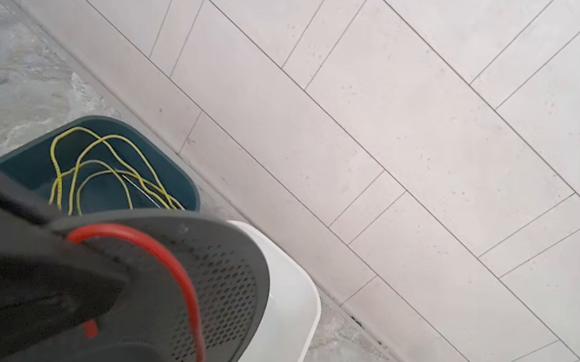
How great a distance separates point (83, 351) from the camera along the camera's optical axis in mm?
138

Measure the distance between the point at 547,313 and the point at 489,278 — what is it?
3.23 inches

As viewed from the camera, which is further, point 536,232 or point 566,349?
point 566,349

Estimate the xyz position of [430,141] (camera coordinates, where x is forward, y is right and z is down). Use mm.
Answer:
(500, 164, -39)

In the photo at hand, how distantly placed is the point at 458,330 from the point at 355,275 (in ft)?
0.535

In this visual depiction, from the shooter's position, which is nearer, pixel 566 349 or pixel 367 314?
pixel 566 349

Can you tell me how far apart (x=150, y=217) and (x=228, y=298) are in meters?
0.069

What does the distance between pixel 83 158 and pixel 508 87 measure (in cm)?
47.2

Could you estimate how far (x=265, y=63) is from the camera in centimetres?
54.6

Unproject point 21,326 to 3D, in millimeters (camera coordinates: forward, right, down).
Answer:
(105, -68, 35)

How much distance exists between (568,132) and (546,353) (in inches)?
11.32

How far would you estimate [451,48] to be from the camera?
453 mm

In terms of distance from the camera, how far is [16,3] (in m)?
0.663

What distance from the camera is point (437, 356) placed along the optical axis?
0.617 metres

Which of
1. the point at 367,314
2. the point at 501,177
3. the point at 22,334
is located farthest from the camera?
the point at 367,314

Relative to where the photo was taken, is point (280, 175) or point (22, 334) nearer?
point (22, 334)

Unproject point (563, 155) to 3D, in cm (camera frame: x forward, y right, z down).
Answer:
(44.8, 28.9, -2.2)

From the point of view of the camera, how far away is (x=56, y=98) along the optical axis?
1.865 ft

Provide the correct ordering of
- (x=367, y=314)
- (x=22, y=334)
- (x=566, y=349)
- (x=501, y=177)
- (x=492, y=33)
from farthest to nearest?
(x=367, y=314), (x=566, y=349), (x=501, y=177), (x=492, y=33), (x=22, y=334)

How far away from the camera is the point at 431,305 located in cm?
58.7

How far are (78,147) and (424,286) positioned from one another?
1.542 ft

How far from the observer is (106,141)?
1.635 ft

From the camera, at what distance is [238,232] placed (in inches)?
6.33
